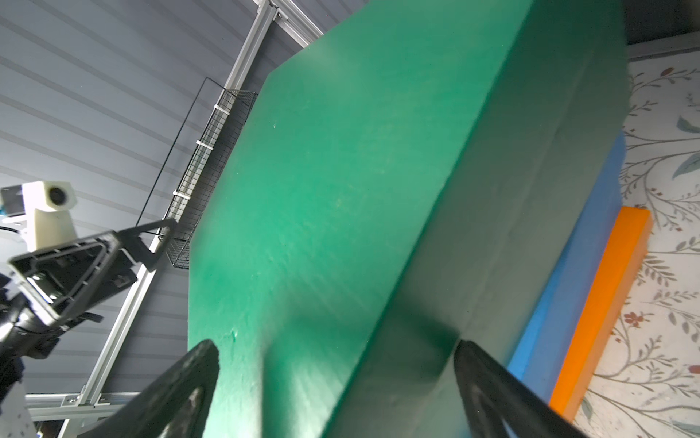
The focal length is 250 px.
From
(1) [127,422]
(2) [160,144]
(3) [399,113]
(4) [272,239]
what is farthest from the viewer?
(2) [160,144]

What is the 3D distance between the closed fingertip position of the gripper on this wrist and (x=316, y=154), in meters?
0.083

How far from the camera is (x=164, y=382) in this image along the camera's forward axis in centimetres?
6.7

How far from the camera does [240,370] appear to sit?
0.339 ft

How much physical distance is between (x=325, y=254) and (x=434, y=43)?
76 mm

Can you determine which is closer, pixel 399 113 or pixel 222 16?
pixel 399 113

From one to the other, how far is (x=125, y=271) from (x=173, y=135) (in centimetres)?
37.0

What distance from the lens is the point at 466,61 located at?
2.70 inches

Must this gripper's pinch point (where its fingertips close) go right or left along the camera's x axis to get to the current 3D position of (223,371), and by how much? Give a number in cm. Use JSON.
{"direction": "left", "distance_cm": 5.4}

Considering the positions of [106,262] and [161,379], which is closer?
[161,379]

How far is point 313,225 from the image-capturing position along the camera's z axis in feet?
0.326

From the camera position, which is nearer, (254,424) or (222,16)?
(254,424)

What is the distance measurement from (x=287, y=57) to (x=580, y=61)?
713 millimetres

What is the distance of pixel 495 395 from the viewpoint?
75mm

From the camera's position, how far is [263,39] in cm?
62.0

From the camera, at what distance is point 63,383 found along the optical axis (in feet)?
1.843

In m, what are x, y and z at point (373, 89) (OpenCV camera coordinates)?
(0.014, -0.047, 0.099)

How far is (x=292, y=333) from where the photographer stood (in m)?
0.087

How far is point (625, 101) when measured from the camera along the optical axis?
12.0 centimetres

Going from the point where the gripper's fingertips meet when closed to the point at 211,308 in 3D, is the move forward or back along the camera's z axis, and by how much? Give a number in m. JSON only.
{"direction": "forward", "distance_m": 0.071}

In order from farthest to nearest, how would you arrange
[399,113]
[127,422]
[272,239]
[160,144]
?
[160,144]
[272,239]
[399,113]
[127,422]

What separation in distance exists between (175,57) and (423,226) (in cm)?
68.3

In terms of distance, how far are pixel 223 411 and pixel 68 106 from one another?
0.651m

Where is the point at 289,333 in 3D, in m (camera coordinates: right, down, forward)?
(-0.018, 0.039, 0.088)

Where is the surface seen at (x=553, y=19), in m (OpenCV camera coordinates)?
(0.058, -0.049, 0.066)

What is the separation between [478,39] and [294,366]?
107 millimetres

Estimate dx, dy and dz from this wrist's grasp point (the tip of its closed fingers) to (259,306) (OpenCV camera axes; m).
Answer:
(-0.037, -0.012, 0.016)
